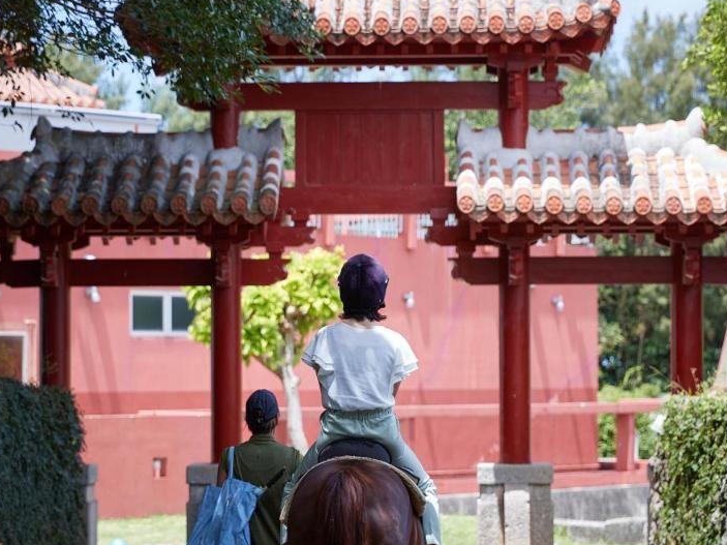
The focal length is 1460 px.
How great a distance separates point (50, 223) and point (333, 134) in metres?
3.05

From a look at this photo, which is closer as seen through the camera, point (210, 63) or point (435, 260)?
point (210, 63)

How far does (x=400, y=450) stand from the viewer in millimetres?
6986

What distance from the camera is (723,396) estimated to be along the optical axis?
9.53m

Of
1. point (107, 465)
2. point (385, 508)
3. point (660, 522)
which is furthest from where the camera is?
point (107, 465)

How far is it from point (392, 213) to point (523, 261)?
56.7 inches

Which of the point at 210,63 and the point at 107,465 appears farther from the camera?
the point at 107,465

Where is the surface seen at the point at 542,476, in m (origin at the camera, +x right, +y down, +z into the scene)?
(1.86, 2.12, 15.17)

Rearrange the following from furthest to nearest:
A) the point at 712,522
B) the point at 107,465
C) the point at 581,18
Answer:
the point at 107,465 > the point at 581,18 > the point at 712,522

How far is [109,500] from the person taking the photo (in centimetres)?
2674

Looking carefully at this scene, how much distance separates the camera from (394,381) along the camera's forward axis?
22.8 feet

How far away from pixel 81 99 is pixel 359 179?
11477mm

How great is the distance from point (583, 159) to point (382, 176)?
2.11 metres

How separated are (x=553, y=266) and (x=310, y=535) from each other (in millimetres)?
9394

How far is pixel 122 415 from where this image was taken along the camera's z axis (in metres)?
27.2

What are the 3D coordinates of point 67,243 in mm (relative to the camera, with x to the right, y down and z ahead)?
(-3024, -295, 14979)

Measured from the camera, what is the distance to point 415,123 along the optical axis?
15.2m

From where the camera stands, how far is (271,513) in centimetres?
791

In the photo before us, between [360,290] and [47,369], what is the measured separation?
8397 mm

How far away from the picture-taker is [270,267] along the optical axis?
1506cm

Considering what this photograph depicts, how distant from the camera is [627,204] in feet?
47.1

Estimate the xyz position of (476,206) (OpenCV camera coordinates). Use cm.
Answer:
(110, -64, 1429)
